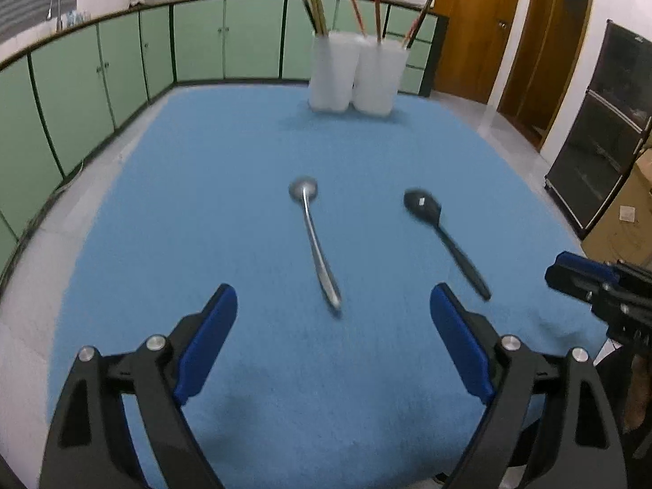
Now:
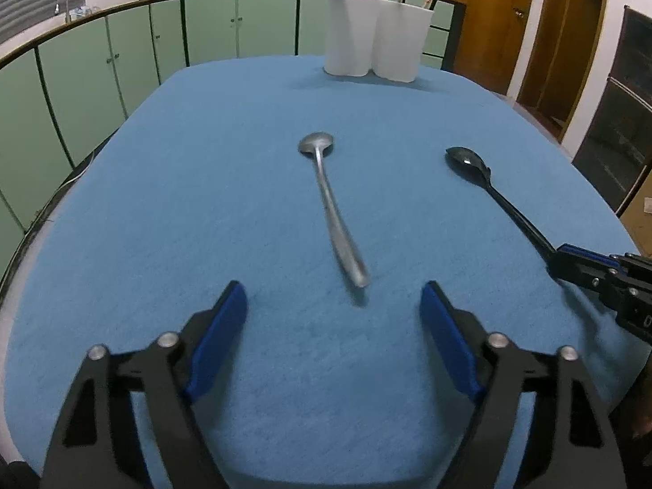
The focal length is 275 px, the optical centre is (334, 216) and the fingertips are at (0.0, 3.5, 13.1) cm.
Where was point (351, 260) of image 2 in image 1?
[330, 288]
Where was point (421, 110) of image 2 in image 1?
[394, 148]
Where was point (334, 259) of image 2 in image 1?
[319, 287]
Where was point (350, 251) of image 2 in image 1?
[330, 281]
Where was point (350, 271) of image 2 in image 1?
[329, 296]
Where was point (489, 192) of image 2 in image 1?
[436, 231]
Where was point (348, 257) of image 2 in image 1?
[328, 286]
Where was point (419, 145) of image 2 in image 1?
[388, 186]
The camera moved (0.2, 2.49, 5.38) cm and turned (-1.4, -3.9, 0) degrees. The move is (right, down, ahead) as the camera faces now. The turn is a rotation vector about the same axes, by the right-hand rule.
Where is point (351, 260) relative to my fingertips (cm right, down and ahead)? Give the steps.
Match in image 1: (330, 288)
Lens distortion: too large to triangulate
Depth by eye ≈ 13.5 cm
Right of the camera = (x − centre x) × depth / focal length = (351 − 334) × 13.5 / 275 = 0.8 cm
Down from the camera = (y − centre y) × depth / focal length = (260 − 216) × 13.5 / 275 = 2.2 cm
Offset = (right, down, depth) − fingertips = (0.8, 2.2, 13.5) − (0.0, 3.5, 13.1) = (0.8, -1.3, 0.4) cm
Is that point where the fingertips would close? maybe
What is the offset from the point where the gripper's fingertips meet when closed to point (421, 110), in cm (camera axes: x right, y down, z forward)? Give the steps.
Match in image 1: (394, 148)
Lens distortion: too large to triangulate
Depth by eye ≈ 29.6 cm
Right of the camera ≈ 10.3 cm
Down from the camera ≈ -12.5 cm
Offset = (right, down, depth) − fingertips = (10.3, -12.5, 29.6) − (0.0, 3.5, 13.1) = (10.3, -16.0, 16.5) cm
Is that point where the fingertips would close? no
